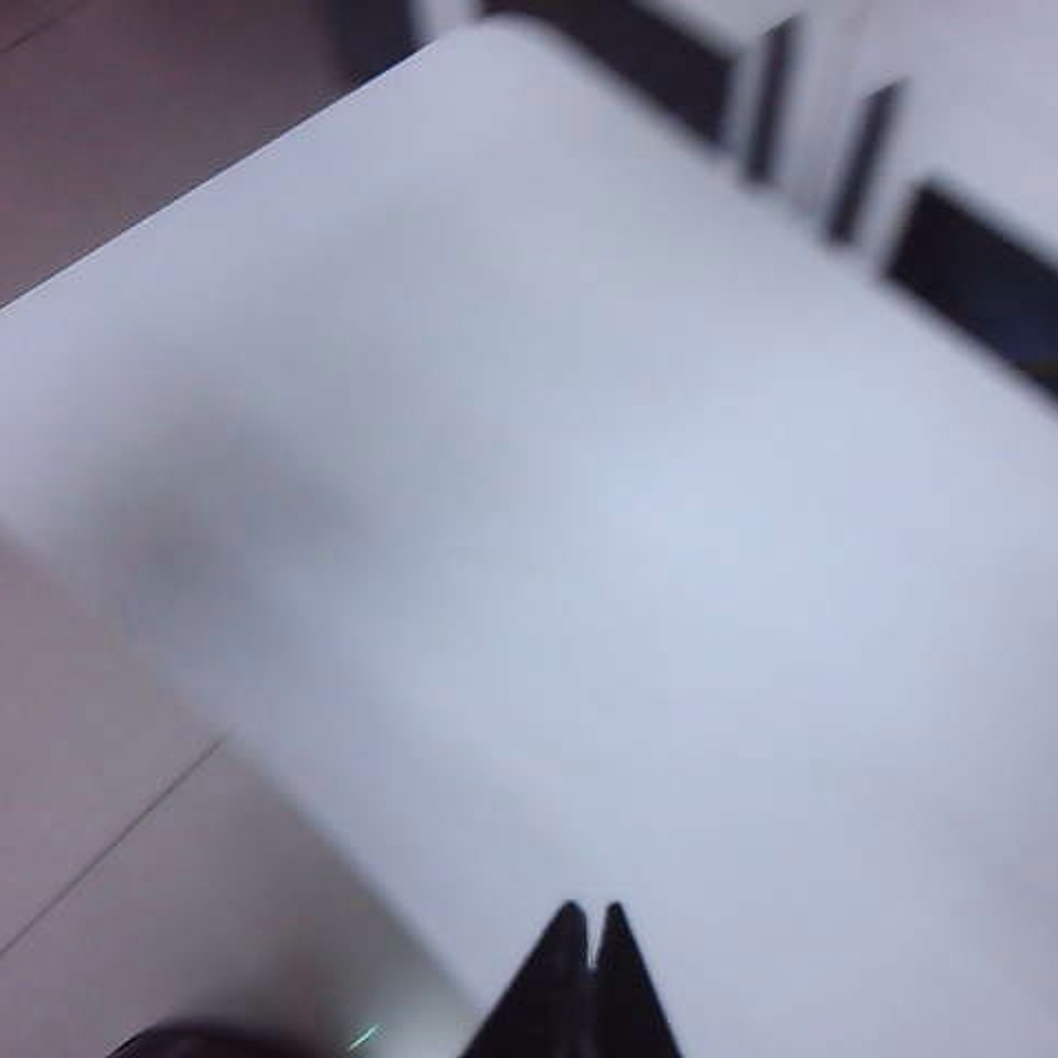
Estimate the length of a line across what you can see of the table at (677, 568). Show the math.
Actual size ≈ 44.8 cm
Edges: (415, 931), (878, 292)
Size in the image = √((878 - 415)² + (931 - 292)²) = 789 px
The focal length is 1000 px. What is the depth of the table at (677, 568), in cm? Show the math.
Distance = focal length · actual size / size in the image = 1000 · 44.8 / 789 = 56.8 cm
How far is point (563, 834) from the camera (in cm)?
47.6
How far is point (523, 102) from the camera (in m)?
0.687
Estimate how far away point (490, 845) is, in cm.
47.2
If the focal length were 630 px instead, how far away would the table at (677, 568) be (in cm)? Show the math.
Distance = focal length · actual size / size in the image = 630 · 44.8 / 789 = 35.8 cm
